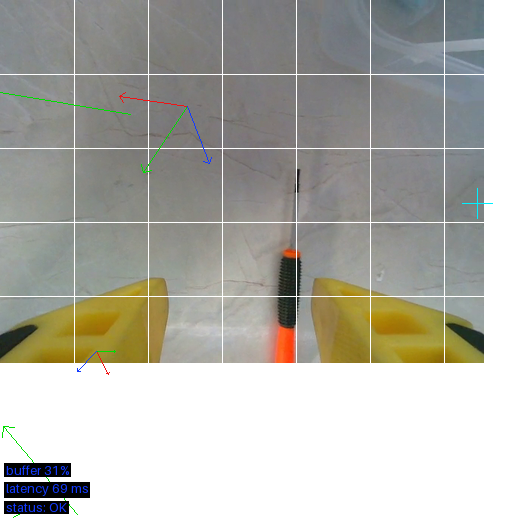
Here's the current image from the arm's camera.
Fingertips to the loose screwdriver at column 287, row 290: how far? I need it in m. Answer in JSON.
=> {"result_m": 0.095}
